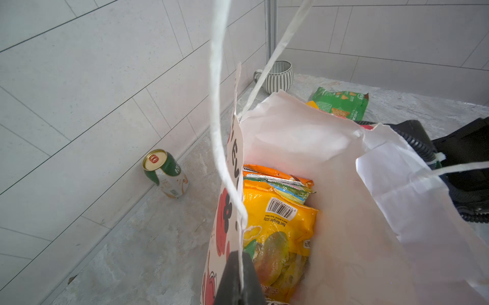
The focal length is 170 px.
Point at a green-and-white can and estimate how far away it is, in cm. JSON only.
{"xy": [162, 168], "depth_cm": 35.1}
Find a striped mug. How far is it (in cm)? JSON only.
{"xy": [279, 78], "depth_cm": 56.2}
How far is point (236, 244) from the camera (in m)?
0.089
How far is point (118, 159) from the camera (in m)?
0.396
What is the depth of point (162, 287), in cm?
32.9
